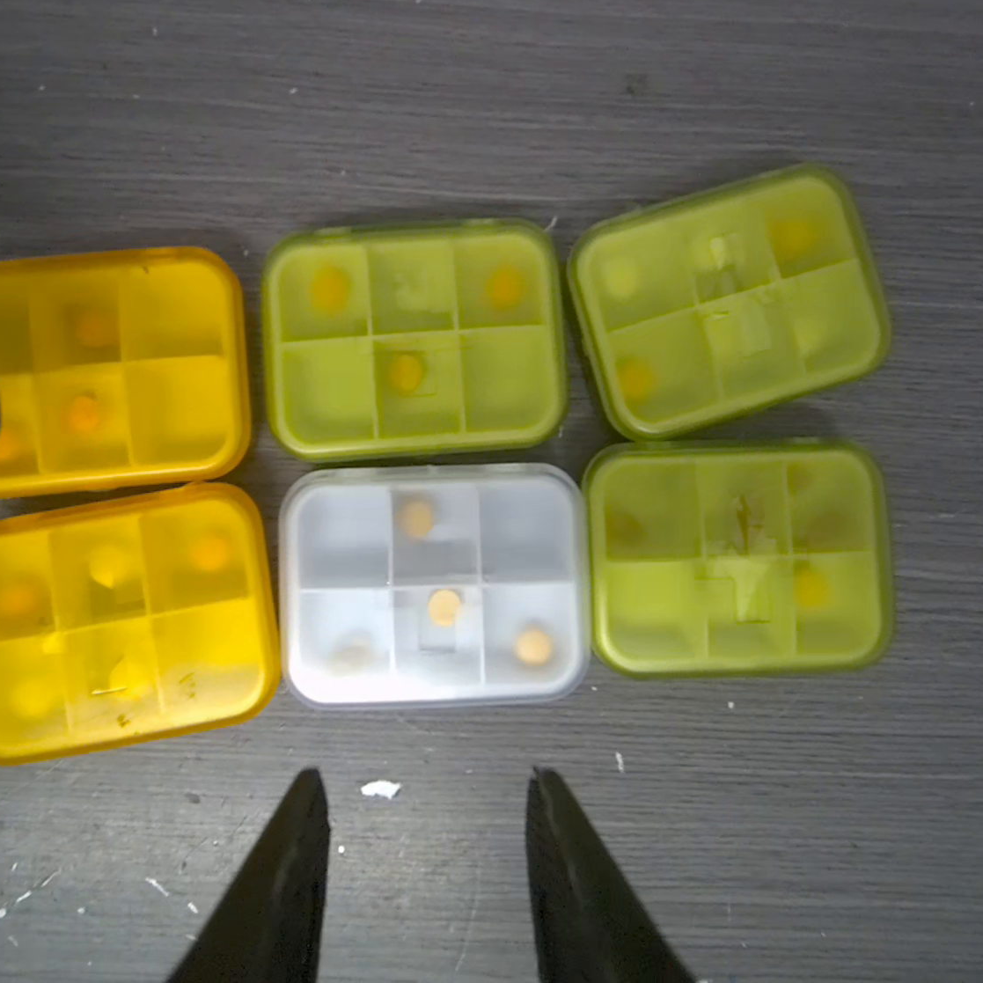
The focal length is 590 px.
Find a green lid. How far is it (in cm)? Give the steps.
Position in the image: (742, 545)
Opposite edges: (590, 561), (889, 555)
Size in the image = √((889 - 590)² + (561 - 555)²) = 299 px
Physical size ≈ 9.1 cm
Distance = focal length · physical size / size in the image = 590 · 9.1 / 299 = 18.0 cm
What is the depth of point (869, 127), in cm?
21.4
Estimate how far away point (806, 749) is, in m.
0.20
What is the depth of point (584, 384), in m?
0.21
